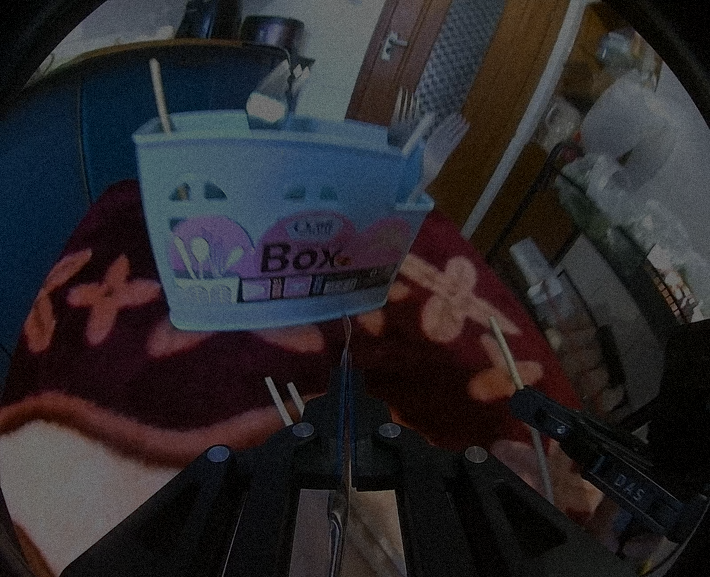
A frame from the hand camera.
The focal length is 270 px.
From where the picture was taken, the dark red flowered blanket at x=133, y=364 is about 14.3 cm away.
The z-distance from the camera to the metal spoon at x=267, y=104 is 13.4 cm.
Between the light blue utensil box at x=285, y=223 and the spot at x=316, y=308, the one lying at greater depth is the spot at x=316, y=308.
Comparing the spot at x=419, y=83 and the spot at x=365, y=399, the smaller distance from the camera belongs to the spot at x=365, y=399.
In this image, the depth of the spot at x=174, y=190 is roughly 10.7 cm.
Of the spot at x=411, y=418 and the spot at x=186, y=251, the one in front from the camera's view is the spot at x=186, y=251.
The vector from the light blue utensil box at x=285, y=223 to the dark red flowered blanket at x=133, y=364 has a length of 14.3 cm.
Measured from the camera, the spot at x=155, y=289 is 19.2 cm away.
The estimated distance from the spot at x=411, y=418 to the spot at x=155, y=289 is 22.9 cm.
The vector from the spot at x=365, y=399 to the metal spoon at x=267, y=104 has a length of 17.5 cm.
